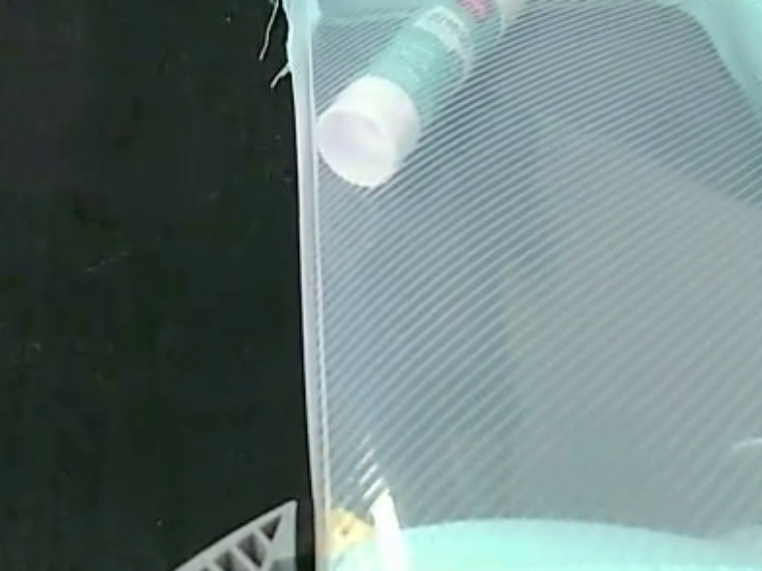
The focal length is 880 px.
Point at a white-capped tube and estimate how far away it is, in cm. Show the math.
Pixel: (416, 59)
Edge pixels: (397, 34), (457, 89)
Apparent size = √((457 − 397)² + (89 − 34)²) = 81 px
True size ≈ 1.8 cm
Depth = focal length × true size / apparent size = 880 × 1.8 / 81 = 19.6 cm
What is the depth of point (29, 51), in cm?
23.7
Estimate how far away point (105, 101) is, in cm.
23.8
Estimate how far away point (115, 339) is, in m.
0.238
